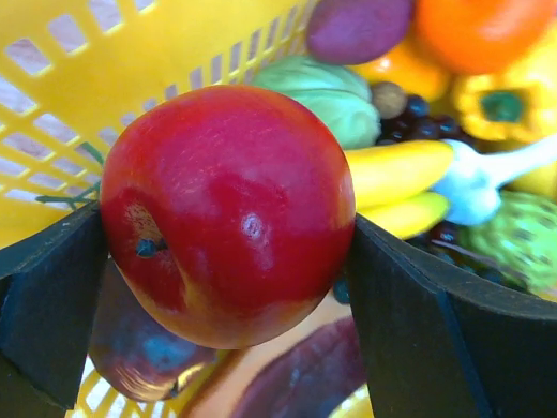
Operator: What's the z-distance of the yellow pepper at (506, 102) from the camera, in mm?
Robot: 286 mm
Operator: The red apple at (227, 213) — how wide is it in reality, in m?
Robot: 0.074 m
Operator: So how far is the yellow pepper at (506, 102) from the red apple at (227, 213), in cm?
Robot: 27.4 cm
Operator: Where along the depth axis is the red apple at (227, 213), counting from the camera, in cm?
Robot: 10.0 cm
